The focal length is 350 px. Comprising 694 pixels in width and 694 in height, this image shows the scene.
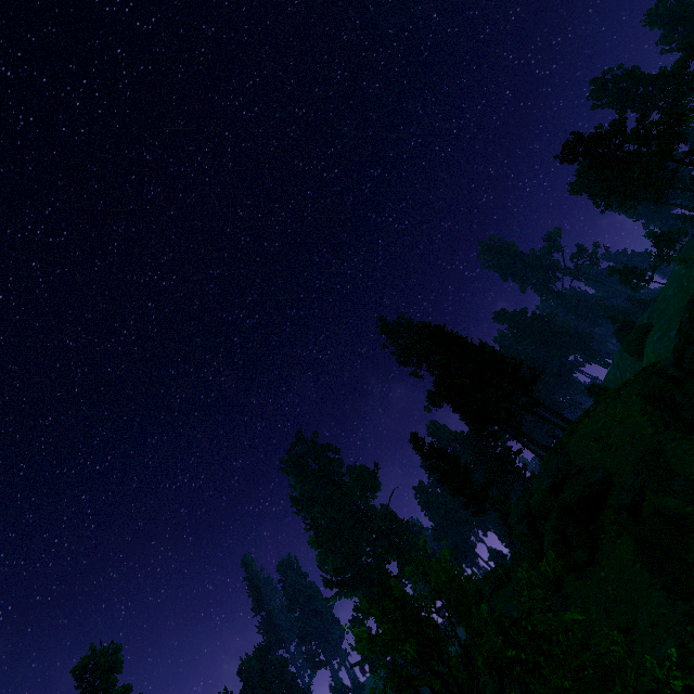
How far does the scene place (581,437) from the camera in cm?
2336

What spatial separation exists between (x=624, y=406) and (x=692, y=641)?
448 inches

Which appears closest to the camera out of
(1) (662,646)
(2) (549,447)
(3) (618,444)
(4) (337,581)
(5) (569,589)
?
(1) (662,646)

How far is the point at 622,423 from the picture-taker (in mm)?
20672

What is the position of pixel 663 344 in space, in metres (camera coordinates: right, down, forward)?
(46.17, -0.40, 50.69)

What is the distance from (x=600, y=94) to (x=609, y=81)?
2377mm

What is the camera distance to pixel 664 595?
634 inches

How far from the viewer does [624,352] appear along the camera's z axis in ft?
224

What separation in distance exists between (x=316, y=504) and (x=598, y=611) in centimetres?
6254

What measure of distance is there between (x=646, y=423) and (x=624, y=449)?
1.88 metres

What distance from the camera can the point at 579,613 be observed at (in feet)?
75.6

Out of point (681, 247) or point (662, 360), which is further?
point (681, 247)

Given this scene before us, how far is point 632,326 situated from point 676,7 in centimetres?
7509

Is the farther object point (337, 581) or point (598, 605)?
point (337, 581)

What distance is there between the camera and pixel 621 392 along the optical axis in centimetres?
2214

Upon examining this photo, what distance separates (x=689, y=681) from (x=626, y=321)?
81.9m

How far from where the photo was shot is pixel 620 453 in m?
19.9

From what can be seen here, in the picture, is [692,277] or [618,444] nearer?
[618,444]

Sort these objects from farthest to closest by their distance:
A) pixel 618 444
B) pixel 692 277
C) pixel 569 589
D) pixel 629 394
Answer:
pixel 692 277 → pixel 569 589 → pixel 629 394 → pixel 618 444

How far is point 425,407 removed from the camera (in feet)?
214

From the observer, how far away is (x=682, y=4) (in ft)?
253

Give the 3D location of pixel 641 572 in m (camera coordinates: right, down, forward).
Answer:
(14.89, 11.38, 17.55)

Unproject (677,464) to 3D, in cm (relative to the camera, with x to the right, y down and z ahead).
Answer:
(1633, 582, 1716)
